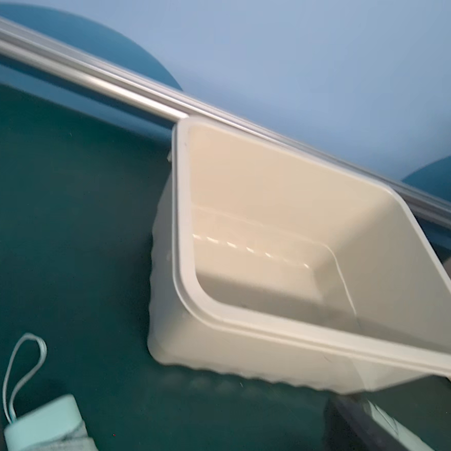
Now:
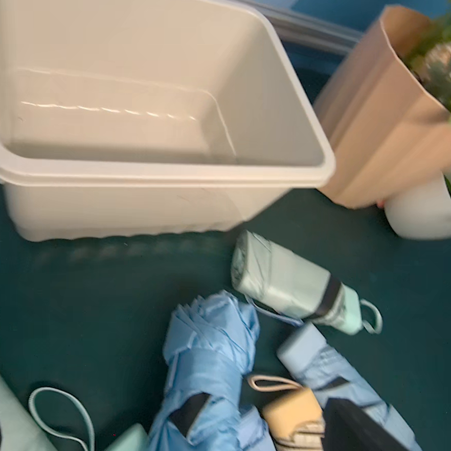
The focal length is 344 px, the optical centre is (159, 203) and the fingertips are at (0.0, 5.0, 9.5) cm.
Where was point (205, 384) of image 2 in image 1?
out of view
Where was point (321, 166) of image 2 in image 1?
out of view
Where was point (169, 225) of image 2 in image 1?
[291, 377]
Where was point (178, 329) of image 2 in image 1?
out of view
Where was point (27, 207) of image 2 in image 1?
[185, 337]
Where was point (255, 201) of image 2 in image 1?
[389, 376]
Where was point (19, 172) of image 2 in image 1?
[212, 314]
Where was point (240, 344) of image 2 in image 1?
out of view
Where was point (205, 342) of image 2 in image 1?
out of view
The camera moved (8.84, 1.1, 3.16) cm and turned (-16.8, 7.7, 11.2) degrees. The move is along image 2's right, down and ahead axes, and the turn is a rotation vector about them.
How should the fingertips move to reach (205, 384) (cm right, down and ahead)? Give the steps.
Match in image 1: out of view, so can't triangulate
Depth by eye: about 25.3 cm
Right of the camera: about 3.4 cm
Down from the camera: about 12.4 cm
From the fingertips = (right, down, depth) - fingertips = (3.4, 12.4, 25.3) - (0.0, 5.0, 9.5) = (3.4, 7.4, 15.8) cm
Would closing now pinch that exact spot? no
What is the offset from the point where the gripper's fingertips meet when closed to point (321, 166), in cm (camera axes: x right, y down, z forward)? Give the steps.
Match in image 1: out of view, so can't triangulate
Depth by eye: about 29.1 cm
Right of the camera: about 13.7 cm
Down from the camera: about -2.9 cm
From the fingertips = (right, down, depth) - fingertips = (13.7, -2.9, 29.1) - (0.0, 5.0, 9.5) = (13.7, -7.9, 19.6) cm
Would closing now pinch that exact spot? no
